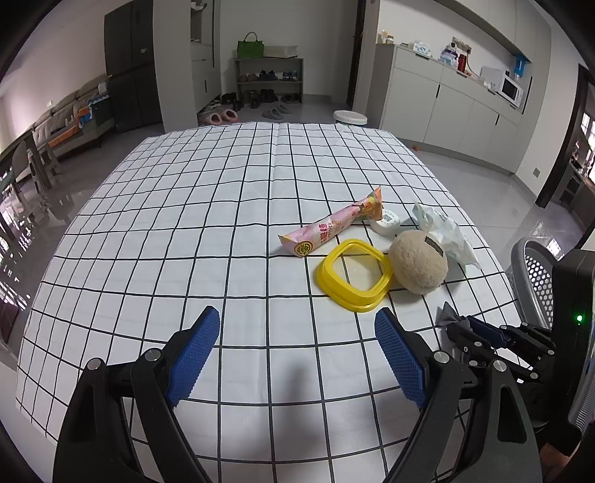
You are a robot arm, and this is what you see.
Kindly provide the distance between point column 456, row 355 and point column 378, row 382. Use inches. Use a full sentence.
Going straight from point column 456, row 355 to point column 378, row 382 covers 3.4 inches.

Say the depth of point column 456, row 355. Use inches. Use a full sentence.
Point column 456, row 355 has a depth from the camera of 6.3 inches.

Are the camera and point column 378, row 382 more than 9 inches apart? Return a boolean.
False

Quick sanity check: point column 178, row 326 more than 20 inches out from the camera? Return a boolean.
False

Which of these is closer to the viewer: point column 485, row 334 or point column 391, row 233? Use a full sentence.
Between point column 485, row 334 and point column 391, row 233, the one more in the foreground is point column 485, row 334.

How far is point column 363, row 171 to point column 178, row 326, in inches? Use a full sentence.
distance from point column 363, row 171 to point column 178, row 326 is roughly 13.9 inches

